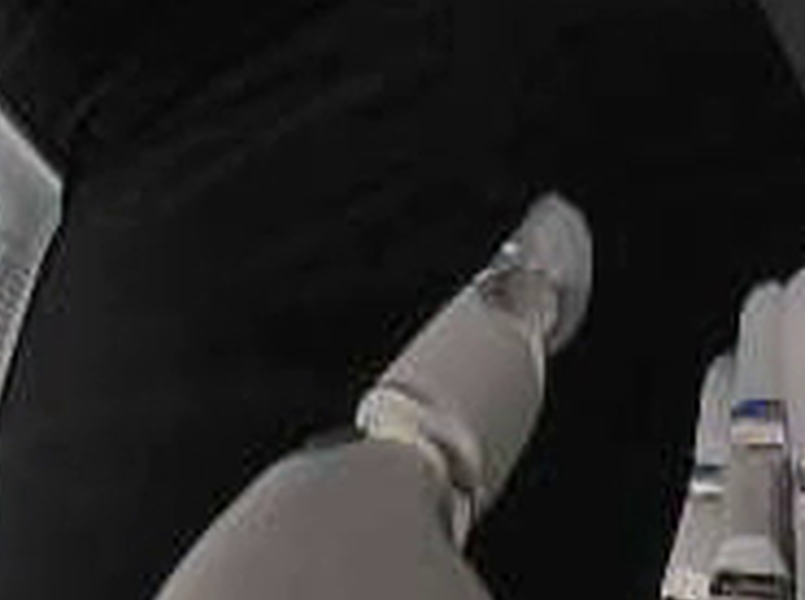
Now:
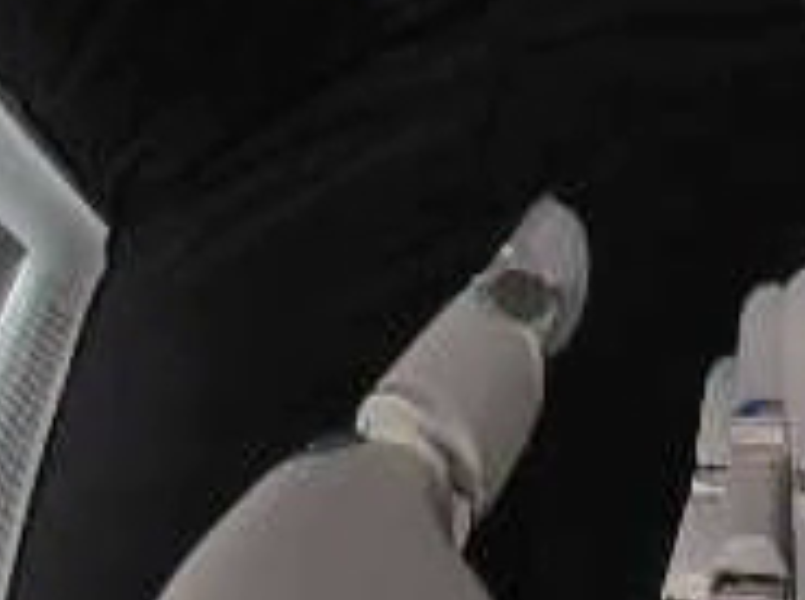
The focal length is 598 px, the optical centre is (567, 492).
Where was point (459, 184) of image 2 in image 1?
[407, 131]
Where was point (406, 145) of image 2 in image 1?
[358, 93]
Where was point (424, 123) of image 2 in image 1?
[375, 72]
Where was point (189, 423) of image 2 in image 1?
[141, 371]
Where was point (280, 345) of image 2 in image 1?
[230, 292]
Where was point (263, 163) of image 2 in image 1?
[218, 112]
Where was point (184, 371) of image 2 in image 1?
[138, 320]
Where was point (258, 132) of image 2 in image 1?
[215, 82]
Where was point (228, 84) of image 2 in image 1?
[186, 35]
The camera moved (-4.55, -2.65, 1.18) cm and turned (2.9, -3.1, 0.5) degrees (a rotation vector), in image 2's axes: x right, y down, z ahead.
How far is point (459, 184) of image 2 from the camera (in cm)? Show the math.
In image 1: (407, 131)
Lens distortion: too large to triangulate
Depth ≈ 106.6 cm
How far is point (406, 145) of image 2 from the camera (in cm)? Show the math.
In image 1: (358, 93)
Lens distortion: too large to triangulate
Depth ≈ 115.7 cm
